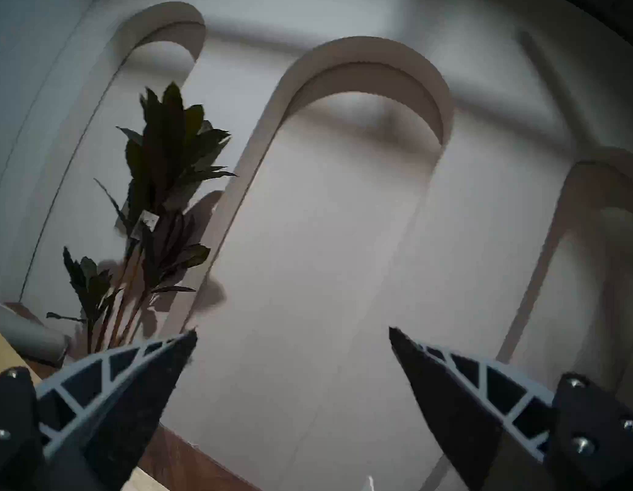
Question: Quick one: depth of the point at (354,377)? Answer in a sentence.
Answer: The z-distance from the camera to the point at (354,377) is 1.12 m.

Question: Which one is closer up, the point at (113,186) or the point at (169,89)? Answer in a sentence.
Answer: Weighing the point at (113,186) against the point at (169,89) for camera distance, the nearer is the point at (169,89).

Question: What's the range from the camera to the point at (44,232)? Answer in a sentence.
Answer: Relative to the camera, the point at (44,232) sits at a depth of 1.68 m.

